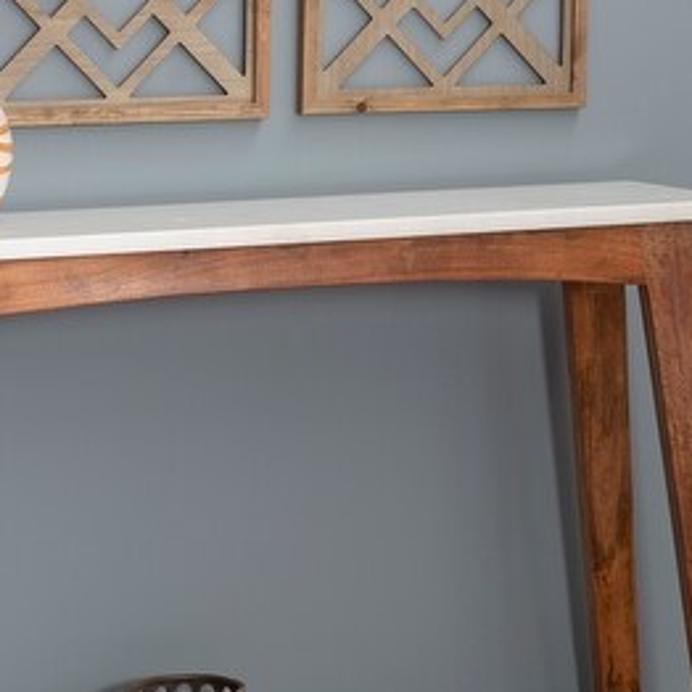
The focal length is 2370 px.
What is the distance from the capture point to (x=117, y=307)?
117 inches

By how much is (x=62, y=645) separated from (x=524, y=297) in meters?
0.79

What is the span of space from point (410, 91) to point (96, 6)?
44 centimetres

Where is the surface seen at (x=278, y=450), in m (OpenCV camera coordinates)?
(-0.09, 0.14, 3.10)

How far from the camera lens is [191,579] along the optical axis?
120 inches

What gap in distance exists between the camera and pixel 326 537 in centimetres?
314

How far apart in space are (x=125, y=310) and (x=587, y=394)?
2.13ft

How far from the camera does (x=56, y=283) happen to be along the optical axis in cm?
257

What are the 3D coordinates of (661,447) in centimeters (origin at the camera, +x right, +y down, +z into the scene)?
(42, 13, 316)

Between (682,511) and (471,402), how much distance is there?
0.34 m

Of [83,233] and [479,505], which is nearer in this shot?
[83,233]

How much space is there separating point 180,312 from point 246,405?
0.15m

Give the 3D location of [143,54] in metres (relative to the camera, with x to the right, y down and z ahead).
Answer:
(-0.25, -0.36, 2.95)

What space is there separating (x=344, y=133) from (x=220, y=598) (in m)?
0.62

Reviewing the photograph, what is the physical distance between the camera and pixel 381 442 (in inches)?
124

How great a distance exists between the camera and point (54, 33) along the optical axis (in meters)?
2.87

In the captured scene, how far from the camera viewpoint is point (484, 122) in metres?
3.19

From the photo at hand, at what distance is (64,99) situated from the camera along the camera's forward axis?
2.90 m

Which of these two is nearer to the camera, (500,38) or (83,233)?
(83,233)

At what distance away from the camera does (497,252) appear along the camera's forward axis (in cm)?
284

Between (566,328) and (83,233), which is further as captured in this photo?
(566,328)
